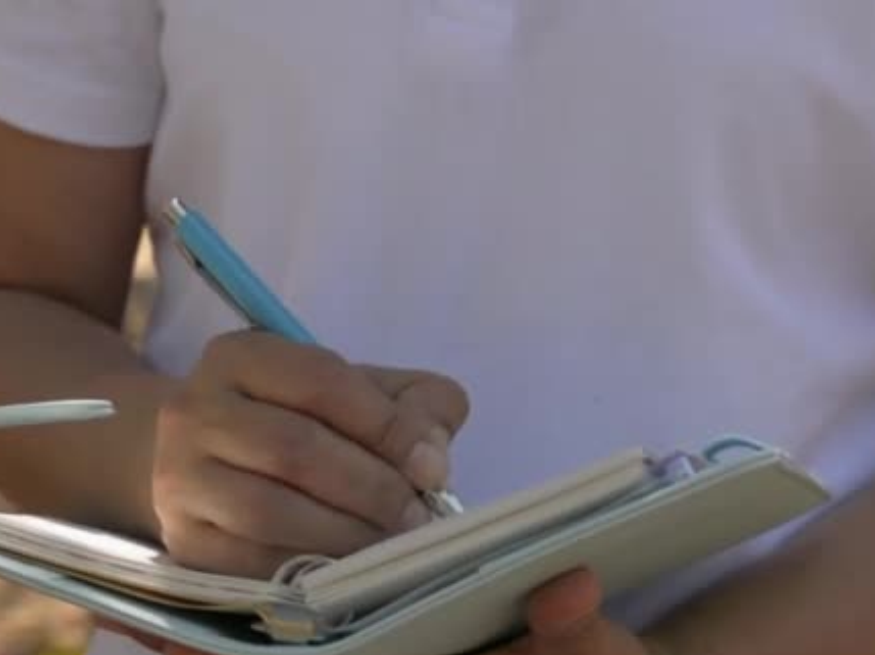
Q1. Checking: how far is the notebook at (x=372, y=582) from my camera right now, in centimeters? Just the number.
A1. 99.8

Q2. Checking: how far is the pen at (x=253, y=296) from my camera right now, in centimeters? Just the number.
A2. 108.4

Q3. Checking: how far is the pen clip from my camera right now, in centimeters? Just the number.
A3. 108.1

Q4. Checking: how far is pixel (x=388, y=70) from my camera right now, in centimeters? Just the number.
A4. 117.7

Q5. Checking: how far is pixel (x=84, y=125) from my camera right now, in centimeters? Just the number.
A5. 126.4

